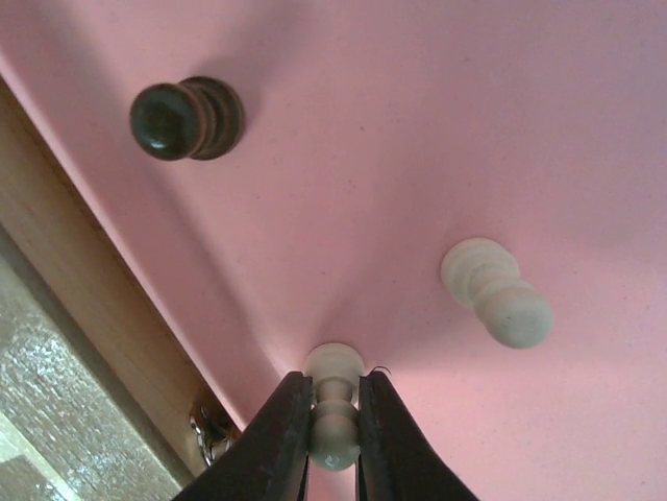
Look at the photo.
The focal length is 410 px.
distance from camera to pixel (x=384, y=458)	5.7cm.
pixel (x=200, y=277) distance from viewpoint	9.2cm.
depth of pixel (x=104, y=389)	8.1cm.
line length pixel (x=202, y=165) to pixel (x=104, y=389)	5.0cm.
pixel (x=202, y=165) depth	8.7cm.
